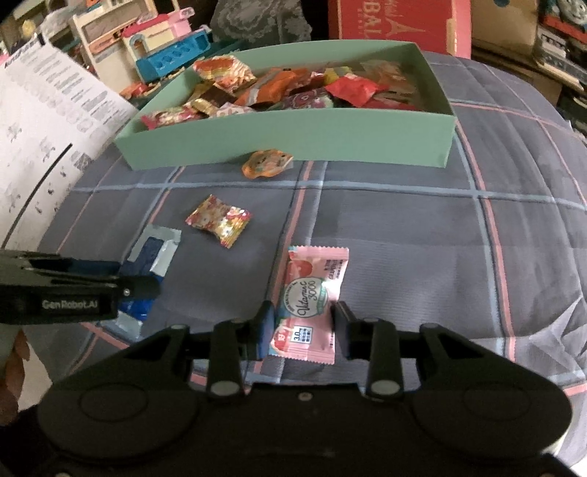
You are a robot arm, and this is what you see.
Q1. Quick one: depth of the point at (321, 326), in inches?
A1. About 5.5 in.

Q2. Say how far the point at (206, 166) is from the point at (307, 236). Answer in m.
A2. About 0.155 m.

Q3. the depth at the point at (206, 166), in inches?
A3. About 11.1 in.

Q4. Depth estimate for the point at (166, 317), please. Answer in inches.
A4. About 7.3 in.

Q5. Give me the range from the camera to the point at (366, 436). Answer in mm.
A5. About 41 mm.

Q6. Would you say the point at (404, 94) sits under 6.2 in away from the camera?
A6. No.

